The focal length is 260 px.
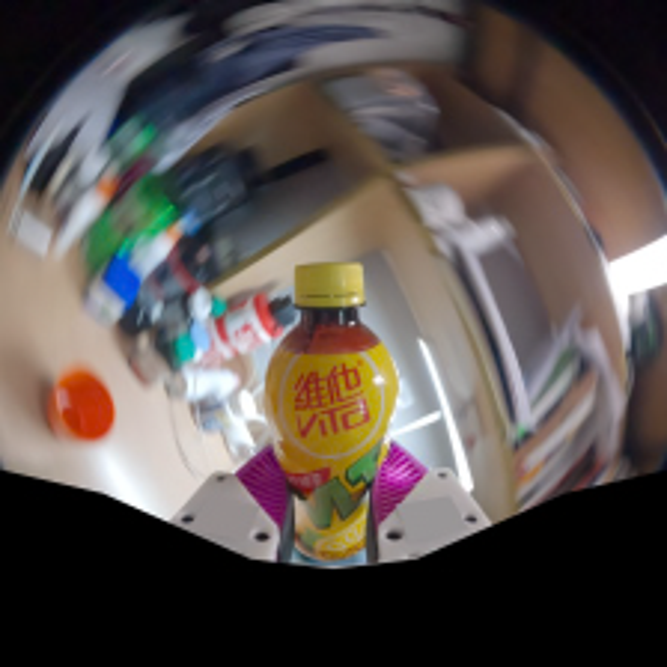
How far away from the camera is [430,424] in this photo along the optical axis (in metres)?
0.628

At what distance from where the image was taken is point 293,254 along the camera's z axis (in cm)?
44.2

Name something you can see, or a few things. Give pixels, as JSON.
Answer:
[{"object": "yellow drink bottle", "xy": [332, 403]}]

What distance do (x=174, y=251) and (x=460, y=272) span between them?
16.40 inches

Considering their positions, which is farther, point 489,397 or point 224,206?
point 224,206

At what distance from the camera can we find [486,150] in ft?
0.945

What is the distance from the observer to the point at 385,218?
412mm

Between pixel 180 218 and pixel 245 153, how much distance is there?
0.871 feet

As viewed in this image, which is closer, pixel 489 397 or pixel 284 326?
pixel 489 397

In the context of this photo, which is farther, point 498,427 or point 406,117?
point 406,117

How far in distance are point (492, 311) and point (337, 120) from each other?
440 millimetres

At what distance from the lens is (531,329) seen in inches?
19.05

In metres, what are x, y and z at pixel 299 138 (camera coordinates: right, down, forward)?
(-0.100, -0.540, 0.571)

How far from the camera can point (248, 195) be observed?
0.472m

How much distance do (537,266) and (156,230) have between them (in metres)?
0.755

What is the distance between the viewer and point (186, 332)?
323mm

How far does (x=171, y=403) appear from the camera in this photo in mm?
366

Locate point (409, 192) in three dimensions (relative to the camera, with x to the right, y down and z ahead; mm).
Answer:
(101, -190, 306)
